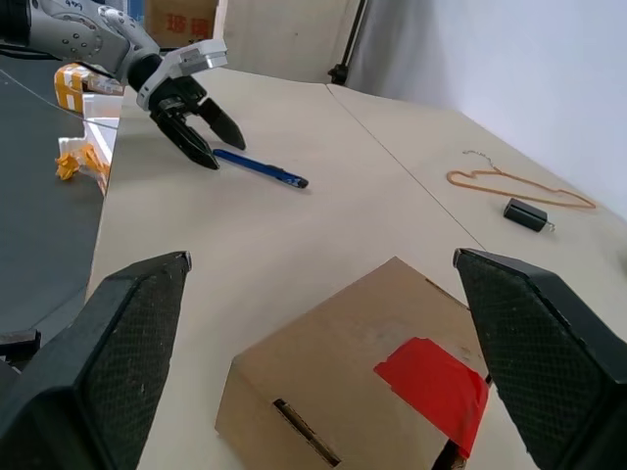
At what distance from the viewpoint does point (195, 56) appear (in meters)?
0.397

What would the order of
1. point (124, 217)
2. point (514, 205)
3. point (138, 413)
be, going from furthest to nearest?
1. point (514, 205)
2. point (124, 217)
3. point (138, 413)

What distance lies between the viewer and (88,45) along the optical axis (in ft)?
1.259

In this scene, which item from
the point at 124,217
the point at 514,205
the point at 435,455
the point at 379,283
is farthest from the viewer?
the point at 514,205

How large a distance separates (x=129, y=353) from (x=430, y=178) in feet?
1.827

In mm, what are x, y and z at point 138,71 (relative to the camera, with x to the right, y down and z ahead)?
(-182, -175, 417)

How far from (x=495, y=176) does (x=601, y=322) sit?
658mm

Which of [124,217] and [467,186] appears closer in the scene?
[124,217]

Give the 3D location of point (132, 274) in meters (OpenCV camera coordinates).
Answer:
(-0.034, 0.008, 0.076)

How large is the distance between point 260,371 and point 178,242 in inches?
7.34

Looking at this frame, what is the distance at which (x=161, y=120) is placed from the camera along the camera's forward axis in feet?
1.335

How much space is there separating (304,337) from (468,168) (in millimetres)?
559

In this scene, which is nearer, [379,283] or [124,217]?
[379,283]

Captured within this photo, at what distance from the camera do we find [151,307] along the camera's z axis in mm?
77

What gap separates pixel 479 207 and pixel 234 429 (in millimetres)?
458

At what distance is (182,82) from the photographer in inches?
16.79

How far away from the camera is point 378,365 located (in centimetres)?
18.5

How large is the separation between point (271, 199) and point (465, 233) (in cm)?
23.4

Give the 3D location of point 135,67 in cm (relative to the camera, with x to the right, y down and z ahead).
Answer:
(-18.4, -17.9, 41.5)

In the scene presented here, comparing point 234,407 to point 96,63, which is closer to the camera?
point 234,407

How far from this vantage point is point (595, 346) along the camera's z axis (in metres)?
0.060

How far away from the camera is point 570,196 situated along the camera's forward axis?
67.2 centimetres

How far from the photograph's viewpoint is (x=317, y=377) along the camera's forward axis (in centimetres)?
17.3
